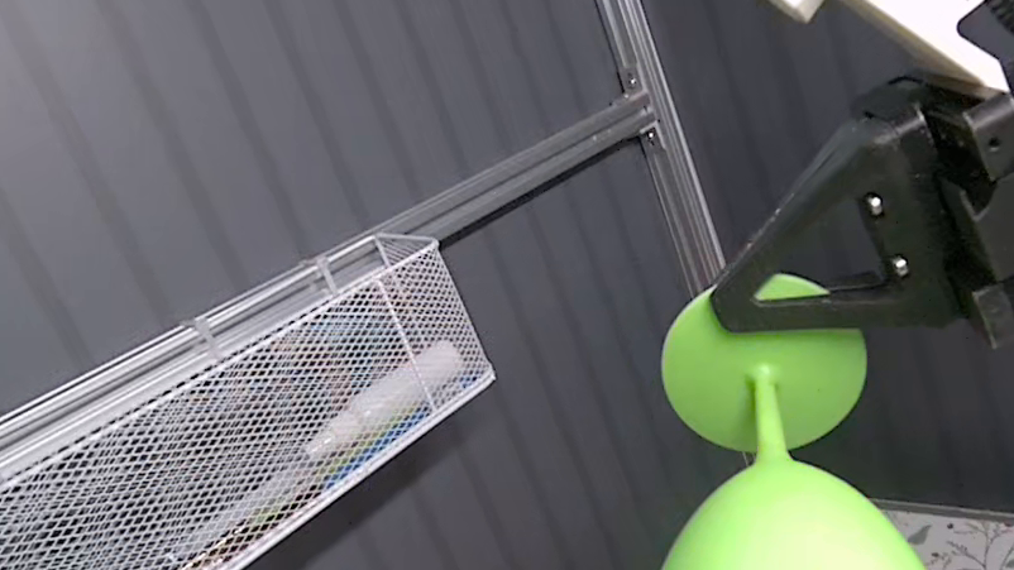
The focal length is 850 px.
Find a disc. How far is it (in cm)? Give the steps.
Position in the image: (711, 359)
Edges: (662, 356), (854, 404)
Apparent size = sqrt((854 - 662)^2 + (404 - 356)^2) = 198 px
Actual size ≈ 7.3 cm
Depth = focal length * actual size / apparent size = 850 * 7.3 / 198 = 31.3 cm
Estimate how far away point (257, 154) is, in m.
0.641
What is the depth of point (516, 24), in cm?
82.6
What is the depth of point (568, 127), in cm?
87.1
